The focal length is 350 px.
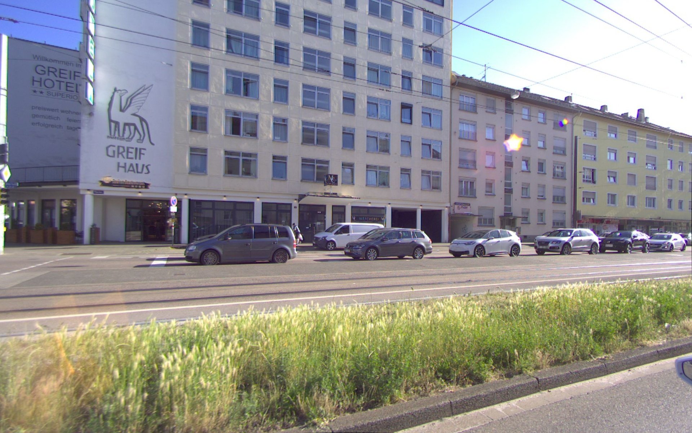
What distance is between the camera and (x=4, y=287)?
7.56 meters

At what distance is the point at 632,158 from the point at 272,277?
5720 centimetres

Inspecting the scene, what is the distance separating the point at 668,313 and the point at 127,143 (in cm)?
2662

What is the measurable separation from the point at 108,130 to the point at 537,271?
24956mm

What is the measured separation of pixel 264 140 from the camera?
86.6 ft

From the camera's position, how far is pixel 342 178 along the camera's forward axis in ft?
96.3

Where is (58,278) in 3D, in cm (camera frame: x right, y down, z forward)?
(-720, 142, 881)

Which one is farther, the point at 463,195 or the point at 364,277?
the point at 463,195

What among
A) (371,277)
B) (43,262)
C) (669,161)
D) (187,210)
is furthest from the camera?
(669,161)

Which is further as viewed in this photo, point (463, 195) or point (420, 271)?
point (463, 195)

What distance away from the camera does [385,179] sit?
31.3m

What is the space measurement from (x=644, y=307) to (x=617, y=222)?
53667 millimetres

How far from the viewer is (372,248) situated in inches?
645

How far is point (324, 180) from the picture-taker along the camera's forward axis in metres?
27.1

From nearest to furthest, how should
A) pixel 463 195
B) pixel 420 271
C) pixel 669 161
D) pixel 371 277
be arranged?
pixel 371 277 < pixel 420 271 < pixel 463 195 < pixel 669 161

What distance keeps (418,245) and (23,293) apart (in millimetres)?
14529

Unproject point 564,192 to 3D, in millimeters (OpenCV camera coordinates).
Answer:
(25815, -2986, 42322)

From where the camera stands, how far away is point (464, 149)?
35736 mm

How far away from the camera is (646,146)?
5012 centimetres

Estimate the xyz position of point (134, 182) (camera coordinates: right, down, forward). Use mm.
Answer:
(-13874, -2250, 22956)

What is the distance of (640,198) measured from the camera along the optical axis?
1943 inches

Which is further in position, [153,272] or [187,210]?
[187,210]

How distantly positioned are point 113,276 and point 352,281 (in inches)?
242
